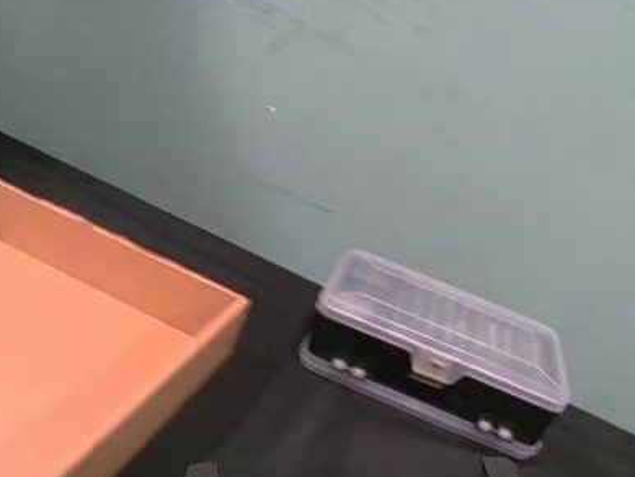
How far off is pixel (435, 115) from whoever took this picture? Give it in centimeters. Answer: Roughly 69.7 centimeters.
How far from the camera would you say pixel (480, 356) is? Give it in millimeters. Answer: Roughly 379 millimeters.
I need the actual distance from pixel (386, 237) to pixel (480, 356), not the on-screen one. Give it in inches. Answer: Roughly 15.2 inches.
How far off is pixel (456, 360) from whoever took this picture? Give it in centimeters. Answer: Roughly 37.1 centimeters.
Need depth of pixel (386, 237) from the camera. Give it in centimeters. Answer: Roughly 75.8 centimeters.
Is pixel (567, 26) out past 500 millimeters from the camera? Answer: Yes.
